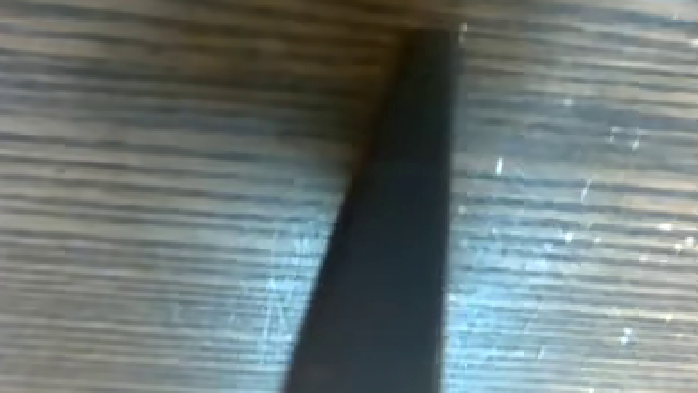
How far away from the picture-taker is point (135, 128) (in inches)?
3.82

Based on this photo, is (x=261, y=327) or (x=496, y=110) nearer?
(x=496, y=110)

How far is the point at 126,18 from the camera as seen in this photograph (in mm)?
88

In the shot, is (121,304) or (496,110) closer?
(496,110)

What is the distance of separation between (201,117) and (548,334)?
3.03 inches

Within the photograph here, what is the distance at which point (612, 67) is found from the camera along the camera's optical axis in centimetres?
8.6

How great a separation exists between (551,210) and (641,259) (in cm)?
2.1

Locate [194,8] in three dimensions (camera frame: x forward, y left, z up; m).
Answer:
(0.087, 0.022, 0.027)

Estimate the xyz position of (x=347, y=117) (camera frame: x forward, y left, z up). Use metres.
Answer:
(0.093, 0.000, 0.012)

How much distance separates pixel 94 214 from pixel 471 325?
0.237 feet

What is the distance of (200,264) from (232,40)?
4.2 cm

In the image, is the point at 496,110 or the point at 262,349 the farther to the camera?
the point at 262,349

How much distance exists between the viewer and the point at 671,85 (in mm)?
86

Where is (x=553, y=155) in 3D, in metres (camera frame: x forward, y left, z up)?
(0.094, -0.034, 0.007)

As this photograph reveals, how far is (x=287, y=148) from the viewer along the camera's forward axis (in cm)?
9.7

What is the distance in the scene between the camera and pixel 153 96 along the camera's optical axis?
94mm

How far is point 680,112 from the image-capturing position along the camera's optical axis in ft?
0.289

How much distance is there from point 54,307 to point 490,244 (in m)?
0.084

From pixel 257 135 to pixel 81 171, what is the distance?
0.031m

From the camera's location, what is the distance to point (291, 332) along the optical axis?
0.384 ft

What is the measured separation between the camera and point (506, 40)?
0.279 feet
